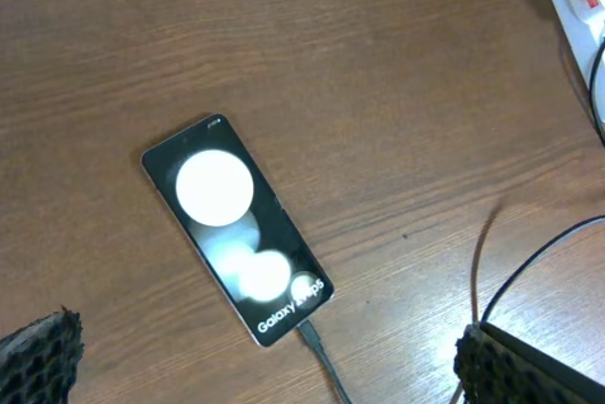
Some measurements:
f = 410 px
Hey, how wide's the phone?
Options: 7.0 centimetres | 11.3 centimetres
7.0 centimetres
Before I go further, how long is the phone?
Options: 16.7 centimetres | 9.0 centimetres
16.7 centimetres
